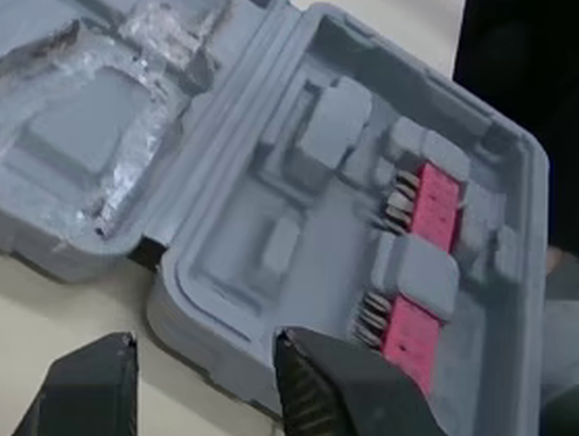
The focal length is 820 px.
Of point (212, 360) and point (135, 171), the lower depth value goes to point (212, 360).
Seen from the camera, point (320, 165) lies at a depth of 287 millimeters.
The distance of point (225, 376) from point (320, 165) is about 98 millimeters.
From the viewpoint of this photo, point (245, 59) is 310 millimeters away.
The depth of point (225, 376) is 214 millimeters.
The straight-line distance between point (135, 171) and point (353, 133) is 91 millimeters.
